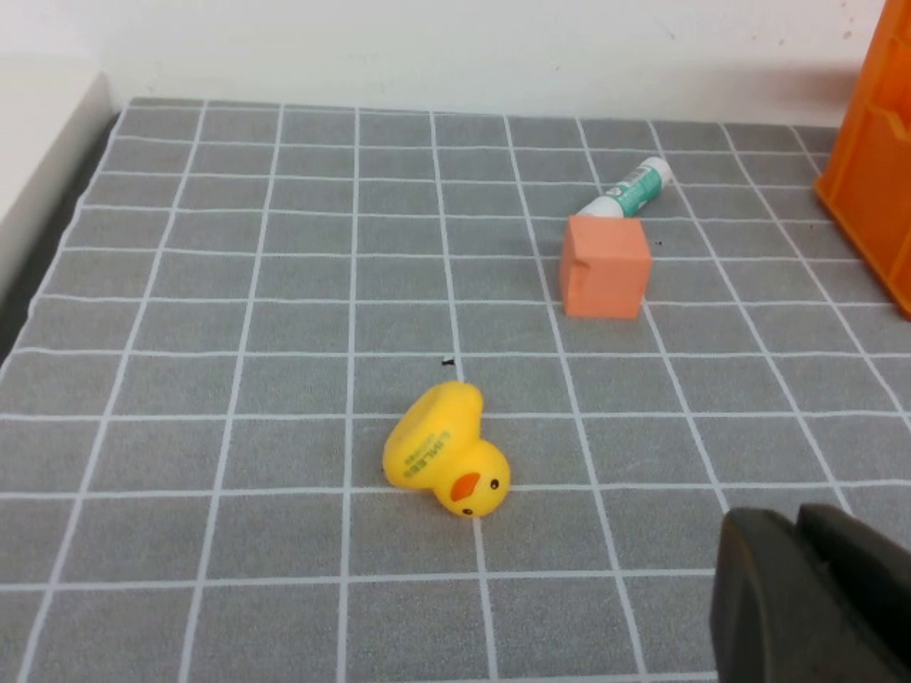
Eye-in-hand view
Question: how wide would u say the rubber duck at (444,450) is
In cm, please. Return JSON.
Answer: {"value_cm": 4.5}

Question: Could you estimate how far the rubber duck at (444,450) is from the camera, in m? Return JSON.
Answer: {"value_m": 0.298}

